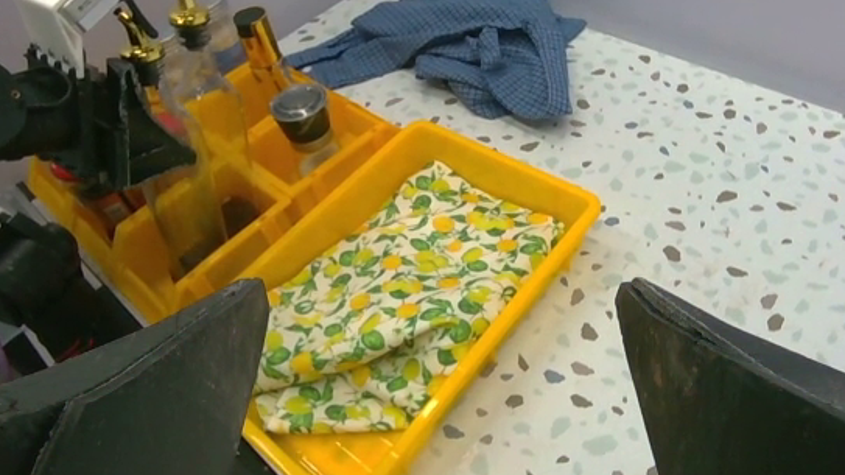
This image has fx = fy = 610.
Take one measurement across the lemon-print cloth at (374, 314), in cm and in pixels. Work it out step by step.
Real size ~ 32.5 cm
Endpoints: (277, 432), (479, 190)
Size in the image = sqrt((479 - 277)**2 + (432 - 190)**2) = 315 px
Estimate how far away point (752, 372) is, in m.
0.08
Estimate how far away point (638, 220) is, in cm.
65.5
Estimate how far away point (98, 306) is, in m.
0.64
